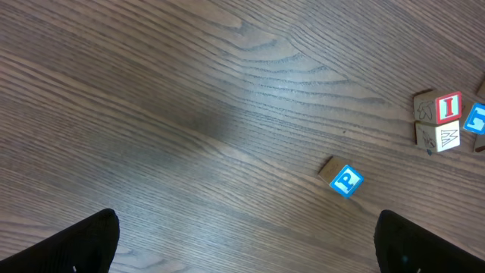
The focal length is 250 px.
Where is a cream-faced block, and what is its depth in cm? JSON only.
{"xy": [436, 136], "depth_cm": 27.3}
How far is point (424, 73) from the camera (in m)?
0.287
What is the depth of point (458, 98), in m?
0.265
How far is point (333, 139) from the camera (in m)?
0.290
